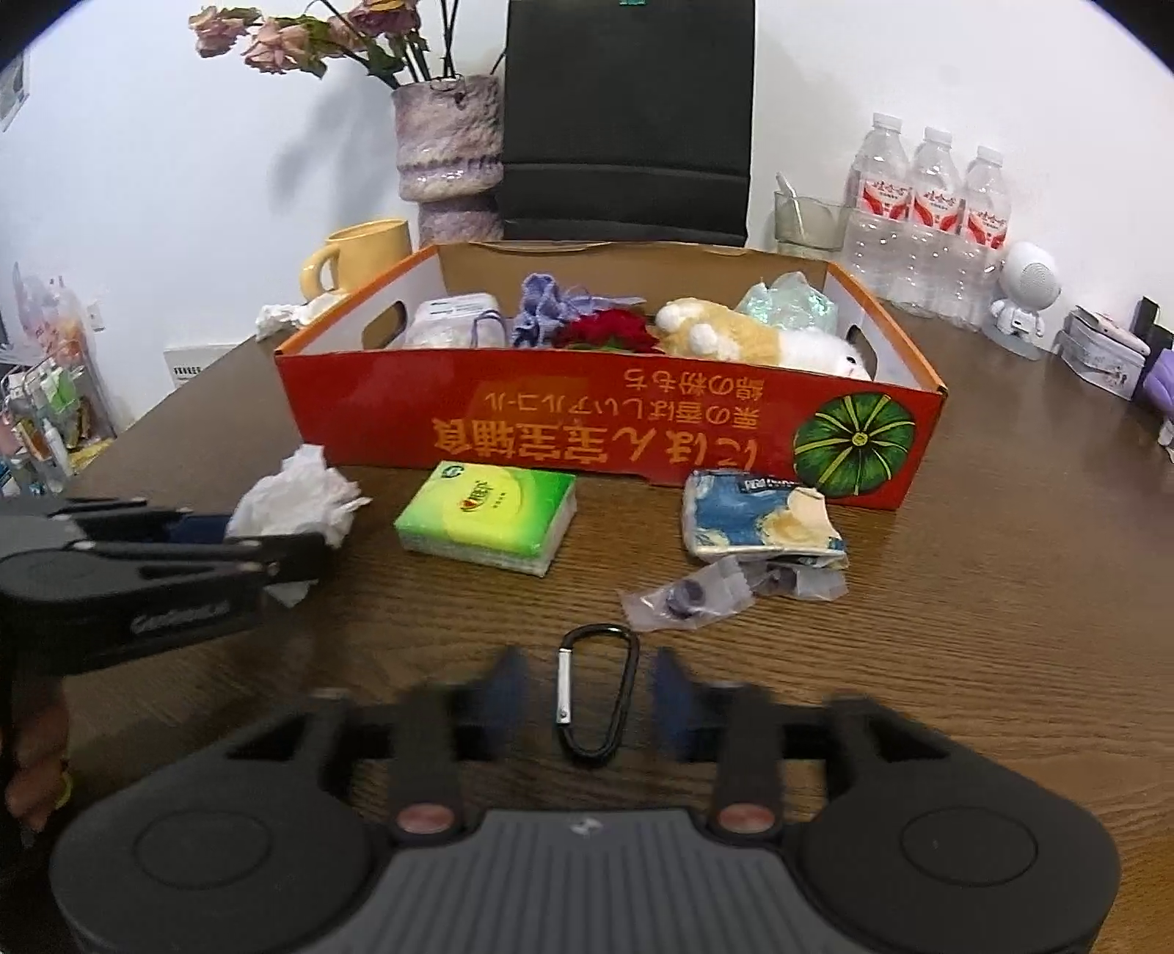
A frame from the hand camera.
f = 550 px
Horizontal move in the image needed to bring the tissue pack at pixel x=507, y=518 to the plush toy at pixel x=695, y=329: right.
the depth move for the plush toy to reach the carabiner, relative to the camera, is closer
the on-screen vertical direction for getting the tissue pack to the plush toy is up
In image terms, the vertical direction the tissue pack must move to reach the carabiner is down.
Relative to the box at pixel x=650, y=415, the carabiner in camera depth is closer.
